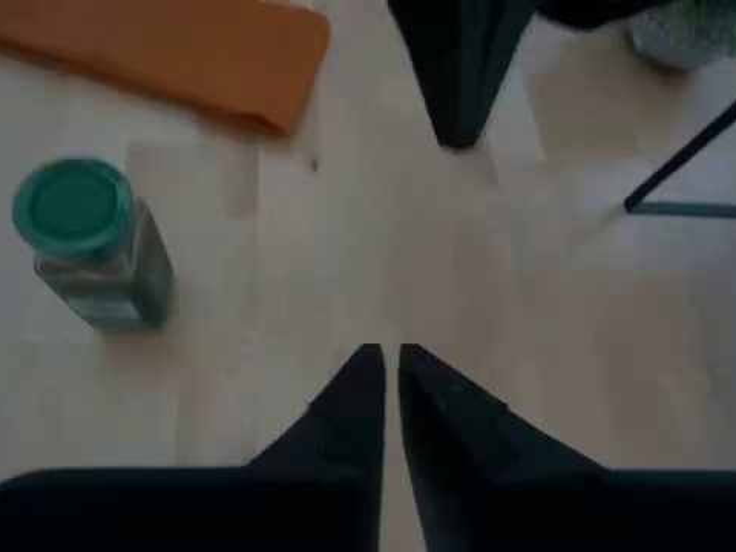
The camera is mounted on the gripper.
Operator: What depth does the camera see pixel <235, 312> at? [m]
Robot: 0.296 m
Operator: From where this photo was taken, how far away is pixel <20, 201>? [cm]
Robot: 18.5 cm
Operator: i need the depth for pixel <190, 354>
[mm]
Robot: 280 mm
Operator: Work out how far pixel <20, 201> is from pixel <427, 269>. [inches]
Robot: 9.1 in
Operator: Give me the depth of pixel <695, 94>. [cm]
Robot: 46.2 cm
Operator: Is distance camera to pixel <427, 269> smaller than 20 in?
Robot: Yes
